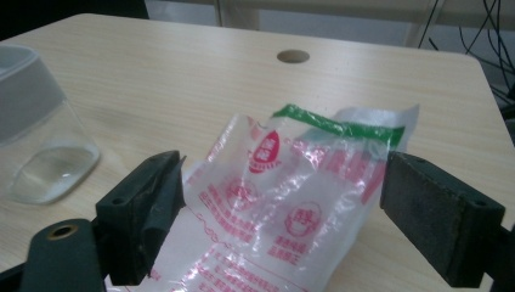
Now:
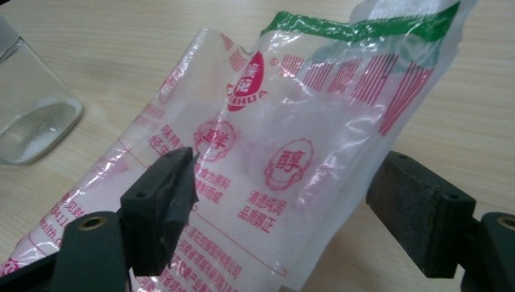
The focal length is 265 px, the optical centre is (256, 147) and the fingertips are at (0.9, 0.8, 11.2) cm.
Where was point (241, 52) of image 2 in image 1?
[257, 126]
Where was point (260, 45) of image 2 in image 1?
[274, 125]
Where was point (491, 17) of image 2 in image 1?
[438, 109]
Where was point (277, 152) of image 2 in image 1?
[293, 209]
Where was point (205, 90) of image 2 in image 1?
[233, 156]
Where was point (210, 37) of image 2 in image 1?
[240, 119]
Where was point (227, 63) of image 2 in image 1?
[249, 135]
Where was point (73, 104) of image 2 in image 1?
[91, 149]
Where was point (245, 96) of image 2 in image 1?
[265, 163]
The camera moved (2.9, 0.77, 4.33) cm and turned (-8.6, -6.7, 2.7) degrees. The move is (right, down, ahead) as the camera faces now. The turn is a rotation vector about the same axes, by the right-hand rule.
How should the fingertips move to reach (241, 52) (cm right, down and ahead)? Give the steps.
Same point in image 1: (257, 126)
Lens distortion: small
Without the rotation = (257, 126) rotated by (8.6, 6.7, -2.7) degrees = (287, 84)
Parallax in x = 287 - 241 = 46 px
Pixels from centre = 287 - 256 = 31 px
Depth = (focal length * move right - pixels from centre * move ahead) / parallax = (265 * 2.9 - 31 * 4.33) / 46 = (768.5 - 134.23) / 46 = 634.27 / 46 = 13.8 cm
Right of the camera = (x - centre x) * depth / focal length = (241 - 256) * 13.8 / 265 = -0.8 cm
Down from the camera = (y - centre y) * depth / focal length = (52 - 147) * 13.8 / 265 = -4.9 cm
From the fingertips = (right, down, depth) - fingertips = (-0.8, -4.9, 13.8) - (0.9, 0.8, 11.2) = (-1.7, -5.7, 2.6) cm
Between the fingers? no
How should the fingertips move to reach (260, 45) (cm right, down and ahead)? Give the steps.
Same point in image 1: (274, 125)
Lens distortion: small
Without the rotation = (274, 125) rotated by (8.6, 6.7, -2.7) degrees = (304, 82)
Parallax in x = 304 - 260 = 44 px
Pixels from centre = 304 - 256 = 48 px
Depth = (focal length * move right - pixels from centre * move ahead) / parallax = (265 * 2.9 - 48 * 4.33) / 44 = (768.5 - 207.84) / 44 = 560.66 / 44 = 12.7 cm
Right of the camera = (x - centre x) * depth / focal length = (260 - 256) * 12.7 / 265 = 0.2 cm
Down from the camera = (y - centre y) * depth / focal length = (45 - 147) * 12.7 / 265 = -4.9 cm
From the fingertips = (right, down, depth) - fingertips = (0.2, -4.9, 12.7) - (0.9, 0.8, 11.2) = (-0.7, -5.7, 1.5) cm
Between the fingers? no
